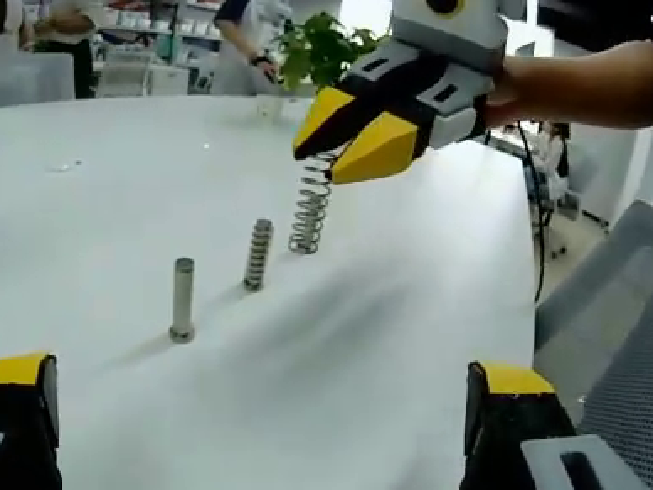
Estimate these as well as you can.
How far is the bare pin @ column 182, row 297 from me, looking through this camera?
It's about 7.7 inches away.
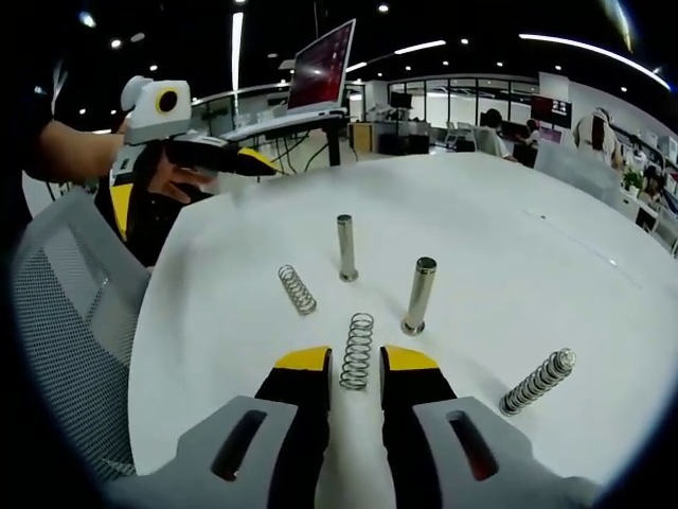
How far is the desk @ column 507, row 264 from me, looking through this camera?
It's about 7.7 inches away.
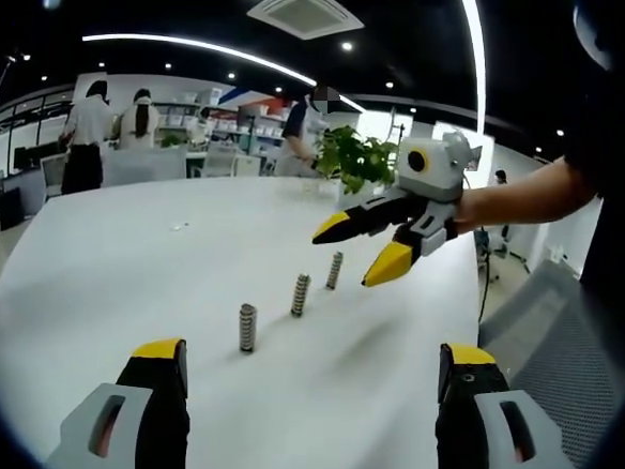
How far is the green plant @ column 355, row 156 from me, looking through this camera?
It's about 32.9 inches away.
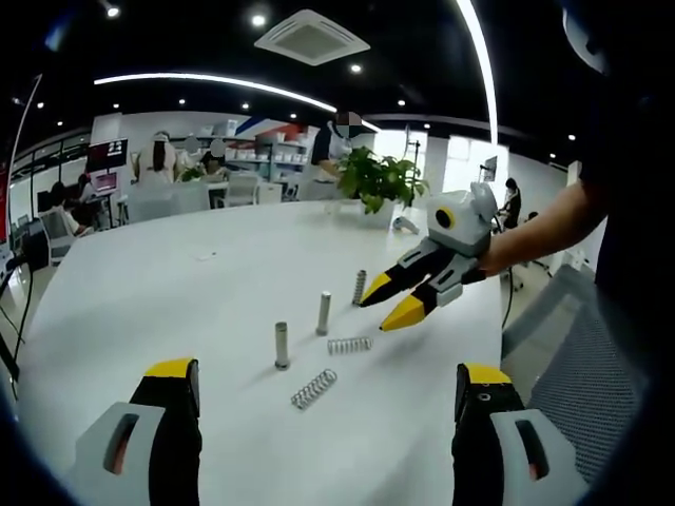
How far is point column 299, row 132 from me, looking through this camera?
It's about 194.2 inches away.
